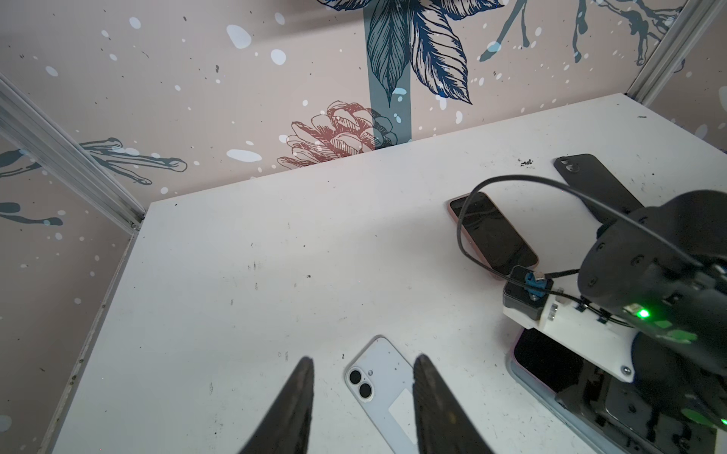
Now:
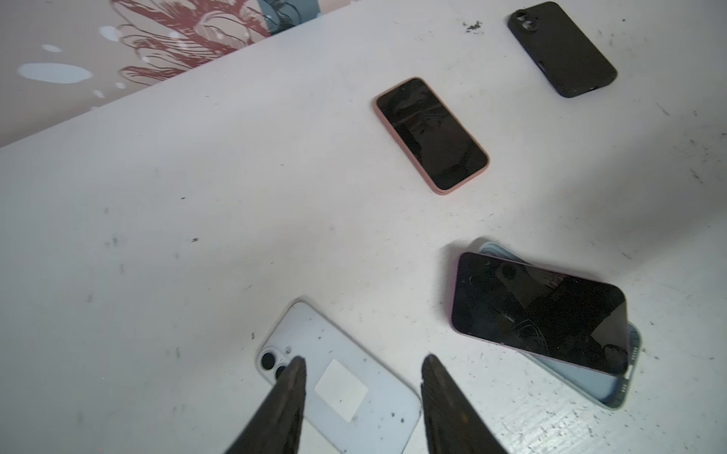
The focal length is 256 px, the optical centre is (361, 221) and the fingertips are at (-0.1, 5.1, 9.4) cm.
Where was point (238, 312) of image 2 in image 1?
[334, 335]
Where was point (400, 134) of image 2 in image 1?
[467, 229]
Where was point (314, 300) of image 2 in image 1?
[392, 339]
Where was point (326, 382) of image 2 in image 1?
[398, 406]
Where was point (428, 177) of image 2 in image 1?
[488, 264]
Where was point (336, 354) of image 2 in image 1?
[407, 385]
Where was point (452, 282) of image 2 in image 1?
[505, 350]
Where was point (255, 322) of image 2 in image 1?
[345, 345]
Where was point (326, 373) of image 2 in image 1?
[398, 399]
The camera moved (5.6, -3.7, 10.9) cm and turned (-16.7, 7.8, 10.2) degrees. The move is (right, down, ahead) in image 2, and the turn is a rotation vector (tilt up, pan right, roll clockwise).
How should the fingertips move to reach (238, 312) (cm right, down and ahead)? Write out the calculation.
Match in image 1: (334, 335)
Lens distortion: small
Without the rotation = (334, 335) rotated by (16.7, -7.8, -10.2) degrees = (315, 261)
Disparity in x = 315 − 238 = 77 px
Pixels from centre = 315 − 361 = -46 px
Depth = (focal length × move right − pixels from centre × move ahead) ÷ disparity = (256 × 5.6 − (-46) × 10.9) ÷ 77 = (1433.6 − (-501.4)) ÷ 77 = 1935 ÷ 77 = 25.1 cm
Right of the camera ≈ -12.1 cm
Down from the camera ≈ 8.3 cm
From the fingertips = (right, down, depth) − fingertips = (-12.1, 8.3, 25.1) − (-0.1, 5.1, 9.4) = (-12.0, 3.2, 15.7) cm
Would closing now pinch that exact spot? no
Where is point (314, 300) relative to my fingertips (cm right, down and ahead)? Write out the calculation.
Match in image 1: (392, 339)
Lens distortion: small
Without the rotation = (392, 339) rotated by (16.7, -7.8, -10.2) degrees = (368, 253)
Disparity in x = 368 − 314 = 54 px
Pixels from centre = 368 − 361 = 7 px
Depth = (focal length × move right − pixels from centre × move ahead) ÷ disparity = (256 × 5.6 − 7 × 10.9) ÷ 54 = (1433.6 − 76.3) ÷ 54 = 1357.3 ÷ 54 = 25.1 cm
Right of the camera ≈ -4.7 cm
Down from the camera ≈ 7.2 cm
From the fingertips = (right, down, depth) − fingertips = (-4.7, 7.2, 25.1) − (-0.1, 5.1, 9.4) = (-4.6, 2.1, 15.7) cm
Would closing now pinch that exact spot? no
